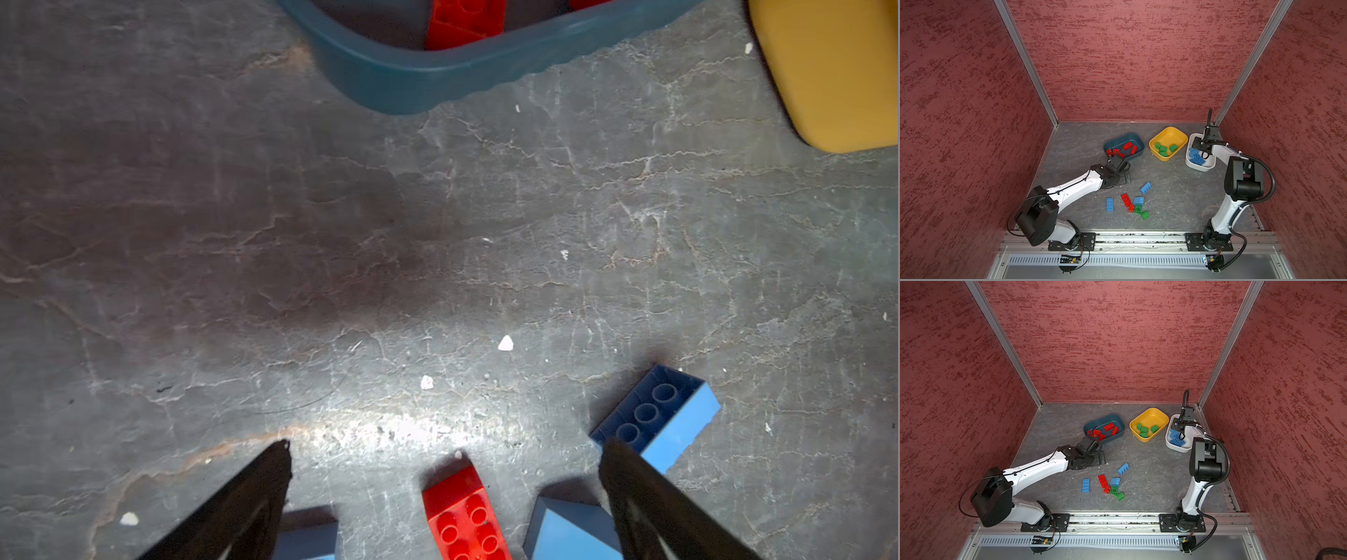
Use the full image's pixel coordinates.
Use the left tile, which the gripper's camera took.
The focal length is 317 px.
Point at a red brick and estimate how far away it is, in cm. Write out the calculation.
Location: (461, 519)
Edges: (432, 533), (493, 509)
Size in pixels = √((493 − 432)² + (533 − 509)²) = 66 px
True size ≈ 3.2 cm
Depth = focal length × true size / size in pixels = 317 × 3.2 / 66 = 15.4 cm
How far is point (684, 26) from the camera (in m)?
0.193
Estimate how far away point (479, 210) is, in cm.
17.0
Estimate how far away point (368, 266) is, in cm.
15.9
